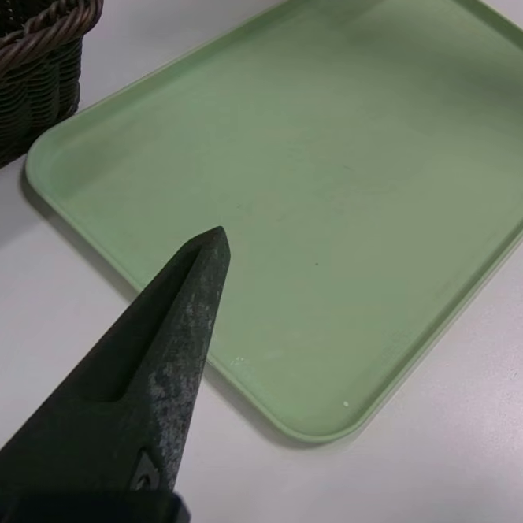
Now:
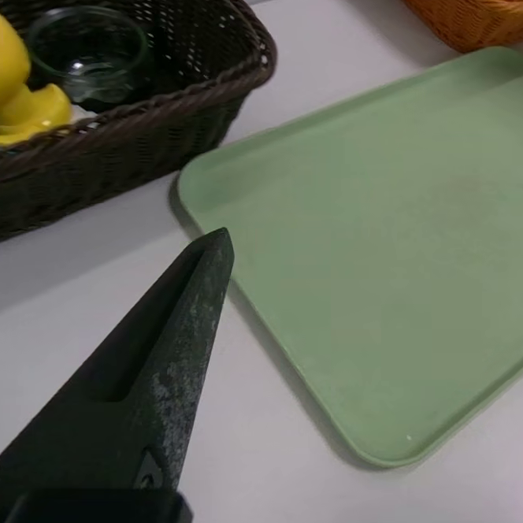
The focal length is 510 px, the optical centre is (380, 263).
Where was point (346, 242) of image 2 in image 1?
[242, 202]
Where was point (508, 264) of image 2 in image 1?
[427, 194]
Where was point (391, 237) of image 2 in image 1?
[292, 187]
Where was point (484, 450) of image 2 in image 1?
[426, 401]
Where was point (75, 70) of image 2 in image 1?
out of view
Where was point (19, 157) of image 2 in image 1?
out of view
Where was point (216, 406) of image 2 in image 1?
hidden
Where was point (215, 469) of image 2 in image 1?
hidden
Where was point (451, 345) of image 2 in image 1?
[376, 295]
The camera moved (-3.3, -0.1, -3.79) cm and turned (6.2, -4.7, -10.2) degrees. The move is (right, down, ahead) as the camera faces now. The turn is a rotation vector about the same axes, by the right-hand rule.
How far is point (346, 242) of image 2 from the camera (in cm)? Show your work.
Same point in image 1: (242, 202)
Lens distortion: small
Without the rotation = (242, 202) rotated by (-6.2, 4.7, 10.2) degrees = (295, 239)
Shift in x = 295 − 346 = -51 px
Pixels from centre = 295 − 380 = -85 px
Depth = (focal length × move right − pixels from centre × move ahead) ÷ shift = (510 × (-3.3) − (-85) × (-3.79)) ÷ (-51) = (-1683 − 322.15) ÷ (-51) = -2005.15 ÷ (-51) = 39.3 cm
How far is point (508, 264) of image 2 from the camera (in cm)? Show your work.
Same point in image 1: (427, 194)
Lens distortion: small
Without the rotation = (427, 194) rotated by (-6.2, 4.7, 10.2) degrees = (476, 262)
Shift in x = 476 − 508 = -32 px
Pixels from centre = 476 − 380 = 96 px
Depth = (focal length × move right − pixels from centre × move ahead) ÷ shift = (510 × (-3.3) − 96 × (-3.79)) ÷ (-32) = (-1683 − (-363.84)) ÷ (-32) = -1319.16 ÷ (-32) = 41.2 cm
